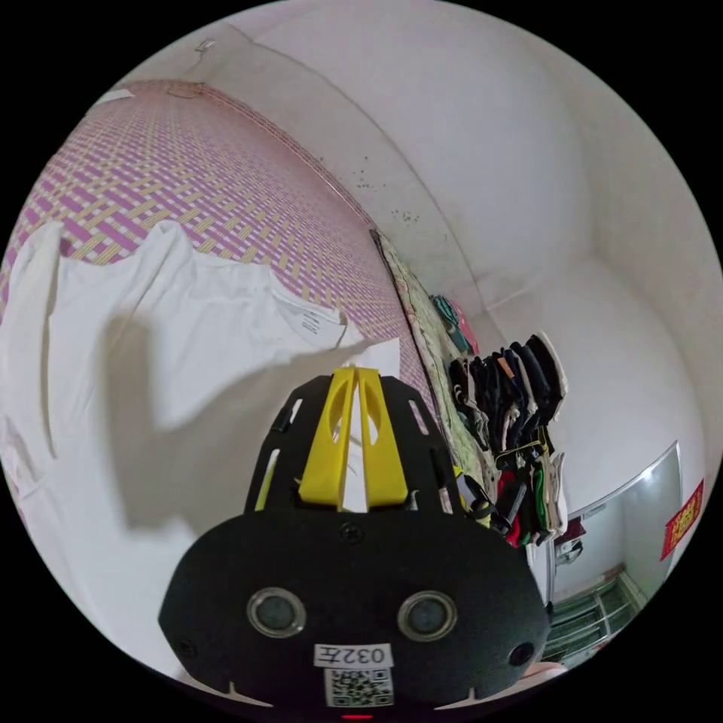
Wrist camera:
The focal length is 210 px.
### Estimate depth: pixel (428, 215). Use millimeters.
1306

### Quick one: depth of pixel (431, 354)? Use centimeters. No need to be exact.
78

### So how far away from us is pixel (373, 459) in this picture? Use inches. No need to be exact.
3

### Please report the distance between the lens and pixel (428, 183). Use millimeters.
1097

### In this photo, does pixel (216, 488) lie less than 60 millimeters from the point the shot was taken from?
no

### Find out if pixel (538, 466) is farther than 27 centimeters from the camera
yes

